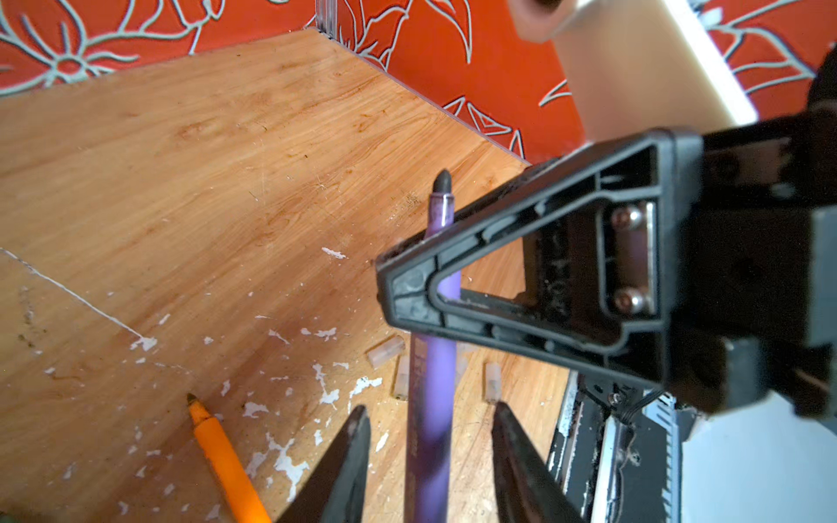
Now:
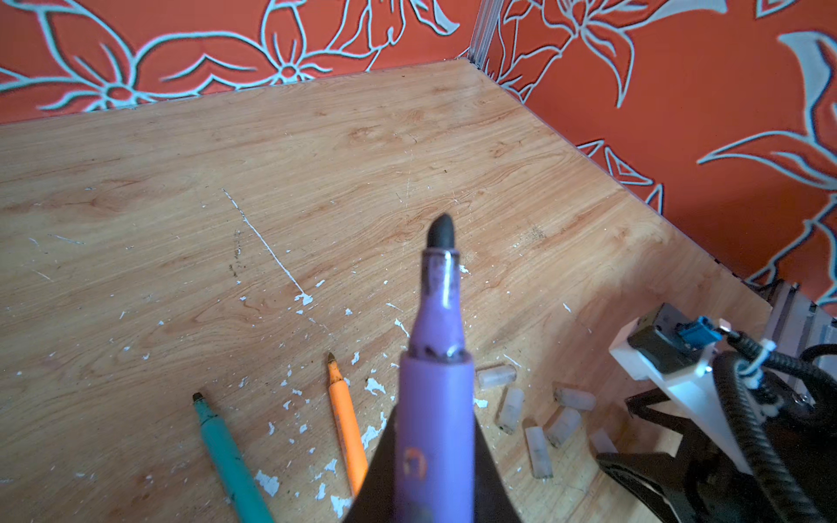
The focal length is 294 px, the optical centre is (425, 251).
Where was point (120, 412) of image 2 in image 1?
out of view
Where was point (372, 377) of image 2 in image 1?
[249, 400]
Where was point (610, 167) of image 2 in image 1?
[476, 122]
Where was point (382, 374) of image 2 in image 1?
[261, 393]
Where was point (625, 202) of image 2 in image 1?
[489, 152]
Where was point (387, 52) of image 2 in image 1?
[211, 29]
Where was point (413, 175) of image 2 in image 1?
[268, 168]
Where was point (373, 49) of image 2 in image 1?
[190, 25]
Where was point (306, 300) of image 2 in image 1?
[148, 344]
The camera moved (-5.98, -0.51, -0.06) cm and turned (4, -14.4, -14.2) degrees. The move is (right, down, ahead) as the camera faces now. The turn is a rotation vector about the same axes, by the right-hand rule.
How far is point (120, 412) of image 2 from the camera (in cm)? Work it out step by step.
Same point in image 1: out of view, so can't triangulate
Estimated depth ≈ 22.2 cm
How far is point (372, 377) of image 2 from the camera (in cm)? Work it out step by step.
Same point in image 1: (249, 400)
Lens distortion: small, but non-square pixels can throw off triangulation
Estimated depth ≈ 27.0 cm
